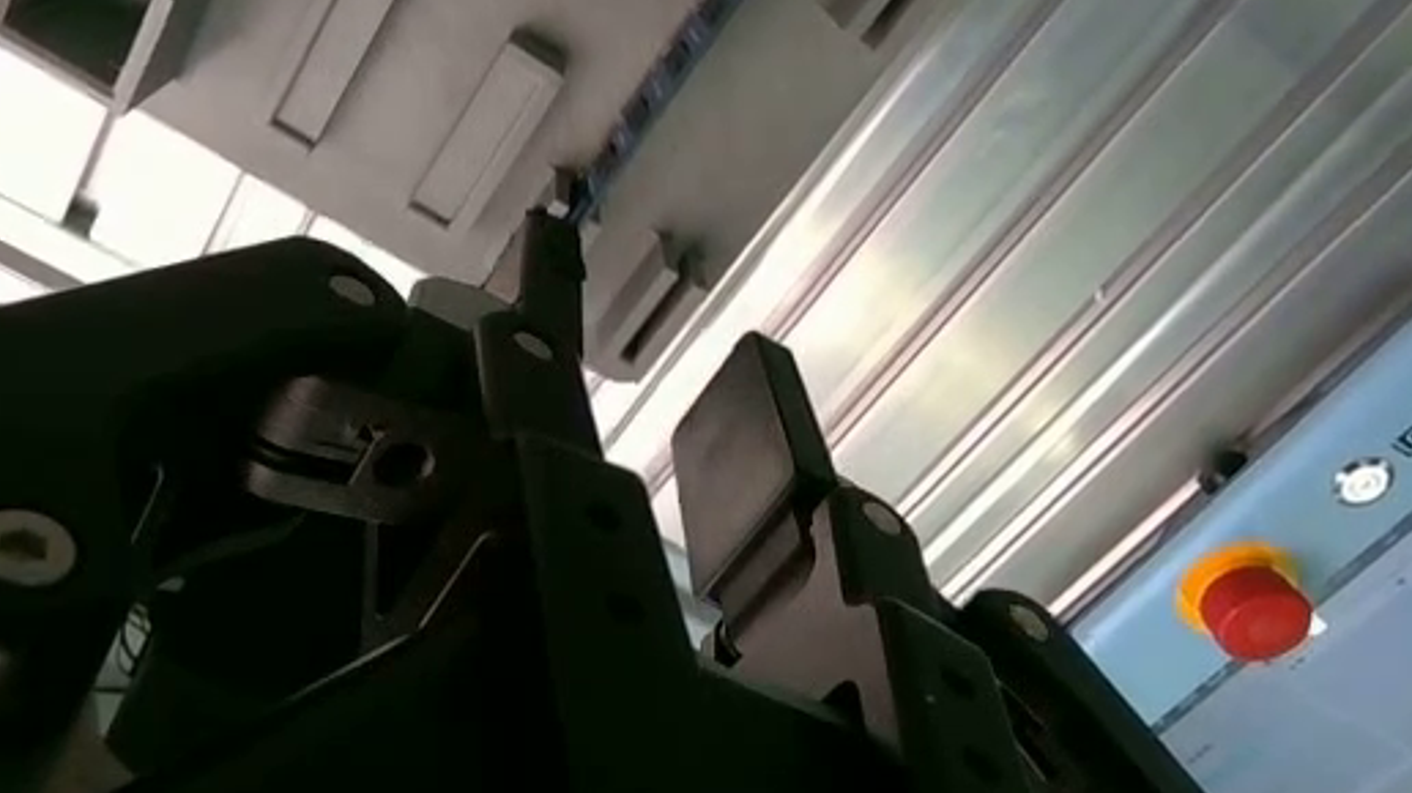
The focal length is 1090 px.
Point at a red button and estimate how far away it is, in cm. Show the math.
Location: (1254, 613)
Edges: (1222, 647), (1288, 581)
Span in pixels = sqrt((1288 - 1222)**2 + (647 - 581)**2) = 93 px
True span ~ 2.8 cm
Depth = focal length * true span / span in pixels = 1090 * 2.8 / 93 = 32.8 cm
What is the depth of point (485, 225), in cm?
31.4
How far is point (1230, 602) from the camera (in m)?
0.332
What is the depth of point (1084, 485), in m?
0.368
